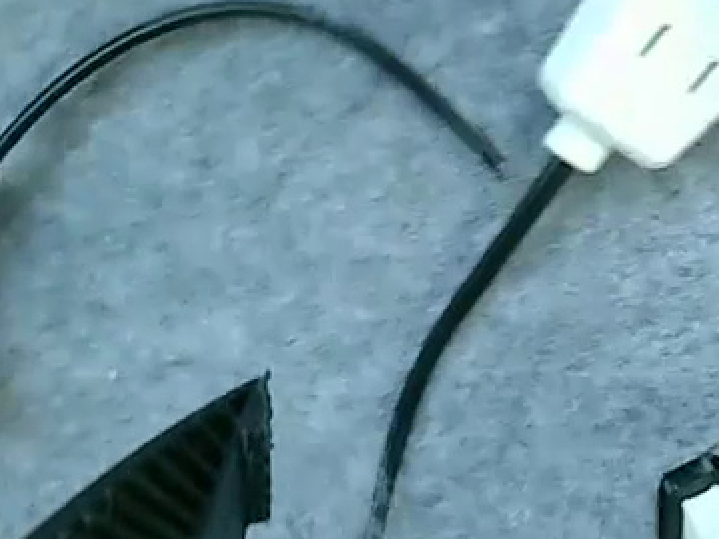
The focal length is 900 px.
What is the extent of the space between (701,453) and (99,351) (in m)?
0.15

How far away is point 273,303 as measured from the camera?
20.6 centimetres

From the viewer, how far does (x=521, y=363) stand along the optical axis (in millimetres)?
213

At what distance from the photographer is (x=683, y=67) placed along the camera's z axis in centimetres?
16.5

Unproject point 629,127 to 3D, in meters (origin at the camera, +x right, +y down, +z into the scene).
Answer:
(0.050, -0.026, 0.170)

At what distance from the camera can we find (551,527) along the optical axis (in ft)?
0.76

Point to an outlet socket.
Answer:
[663, 25]

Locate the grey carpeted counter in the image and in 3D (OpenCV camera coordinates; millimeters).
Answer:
(185, 185), at (-38, -18, 195)

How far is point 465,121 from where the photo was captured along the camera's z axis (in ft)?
0.62

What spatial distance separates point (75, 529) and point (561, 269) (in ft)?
0.44

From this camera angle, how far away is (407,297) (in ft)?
0.68

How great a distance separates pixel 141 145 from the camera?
0.628ft

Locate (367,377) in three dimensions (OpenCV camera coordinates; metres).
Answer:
(0.002, 0.026, 0.215)

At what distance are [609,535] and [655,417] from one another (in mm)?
36

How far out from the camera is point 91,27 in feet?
0.59

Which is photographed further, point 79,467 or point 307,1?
point 79,467

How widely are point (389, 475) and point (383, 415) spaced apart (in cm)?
1.7
